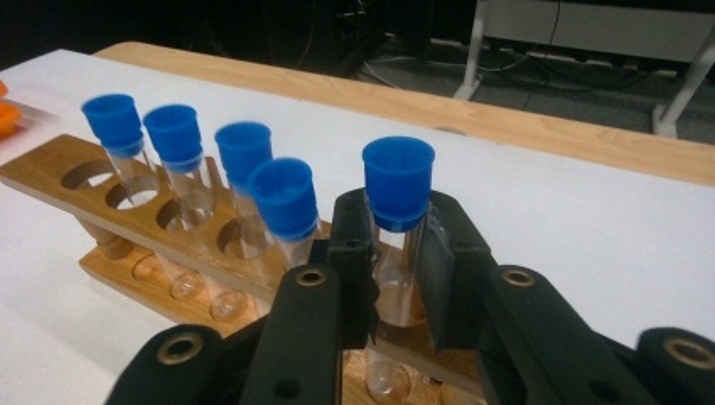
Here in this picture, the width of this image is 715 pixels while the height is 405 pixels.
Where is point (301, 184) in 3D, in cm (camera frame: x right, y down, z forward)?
(-1.4, -0.4, 9.2)

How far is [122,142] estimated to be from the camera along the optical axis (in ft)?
0.430

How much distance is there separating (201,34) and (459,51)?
1325 millimetres

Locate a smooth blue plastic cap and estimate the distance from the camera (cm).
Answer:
(398,181), 7.2 cm

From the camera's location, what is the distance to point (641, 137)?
341 mm

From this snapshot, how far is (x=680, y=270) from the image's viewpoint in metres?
0.212

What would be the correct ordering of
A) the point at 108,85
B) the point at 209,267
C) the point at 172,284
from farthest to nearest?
the point at 108,85 > the point at 172,284 > the point at 209,267

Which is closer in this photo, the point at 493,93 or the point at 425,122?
the point at 425,122

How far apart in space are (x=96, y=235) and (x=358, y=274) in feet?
0.631

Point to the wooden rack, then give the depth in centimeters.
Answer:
[127,220], 14.2 centimeters

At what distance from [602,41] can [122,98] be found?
166.3cm

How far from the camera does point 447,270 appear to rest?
0.074 m

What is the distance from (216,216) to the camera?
5.52 inches

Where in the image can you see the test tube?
[393,253]

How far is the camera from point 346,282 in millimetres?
76

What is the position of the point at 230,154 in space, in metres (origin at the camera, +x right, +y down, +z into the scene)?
(-0.036, -0.014, 0.105)

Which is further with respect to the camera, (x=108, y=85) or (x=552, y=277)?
(x=108, y=85)

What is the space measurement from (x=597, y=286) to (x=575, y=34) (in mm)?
1512

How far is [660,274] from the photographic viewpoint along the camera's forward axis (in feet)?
0.695

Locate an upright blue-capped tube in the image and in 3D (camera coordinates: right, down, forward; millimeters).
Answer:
(397,220), at (9, 4, 78)

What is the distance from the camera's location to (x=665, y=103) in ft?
5.030
